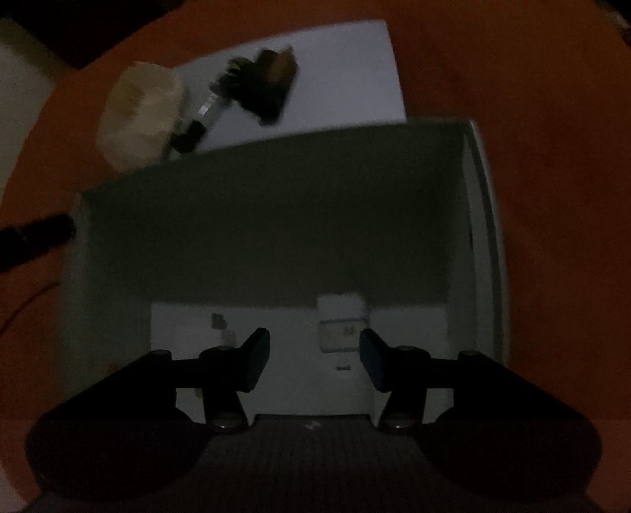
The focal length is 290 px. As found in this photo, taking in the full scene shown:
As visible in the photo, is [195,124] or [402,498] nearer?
[402,498]

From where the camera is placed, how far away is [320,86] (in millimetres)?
319

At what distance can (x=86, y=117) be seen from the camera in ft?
1.73

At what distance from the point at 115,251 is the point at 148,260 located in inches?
2.28

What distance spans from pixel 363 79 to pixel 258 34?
11.82 inches

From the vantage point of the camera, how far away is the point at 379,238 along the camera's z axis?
299 millimetres

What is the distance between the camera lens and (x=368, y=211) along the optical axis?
0.31m

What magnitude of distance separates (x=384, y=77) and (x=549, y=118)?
239 mm

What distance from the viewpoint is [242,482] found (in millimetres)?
39

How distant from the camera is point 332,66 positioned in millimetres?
322

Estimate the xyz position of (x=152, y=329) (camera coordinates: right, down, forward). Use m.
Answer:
(-0.224, 0.083, 0.346)

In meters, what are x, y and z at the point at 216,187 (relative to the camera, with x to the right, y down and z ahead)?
(-0.099, -0.076, 0.265)

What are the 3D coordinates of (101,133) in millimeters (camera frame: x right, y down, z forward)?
(-281, -173, 276)

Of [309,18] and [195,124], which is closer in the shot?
[195,124]

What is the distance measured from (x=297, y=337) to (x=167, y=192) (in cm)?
20.1

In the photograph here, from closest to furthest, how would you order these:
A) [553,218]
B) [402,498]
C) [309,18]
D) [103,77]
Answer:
[402,498] → [553,218] → [309,18] → [103,77]

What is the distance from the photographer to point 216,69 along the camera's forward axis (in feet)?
1.22

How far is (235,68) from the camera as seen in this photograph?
0.31m

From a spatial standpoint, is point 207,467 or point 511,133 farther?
point 511,133

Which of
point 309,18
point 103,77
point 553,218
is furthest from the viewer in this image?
point 103,77

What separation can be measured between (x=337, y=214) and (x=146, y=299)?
26.6 centimetres

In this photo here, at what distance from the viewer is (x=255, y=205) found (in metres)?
0.31

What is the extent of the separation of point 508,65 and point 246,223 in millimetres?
454
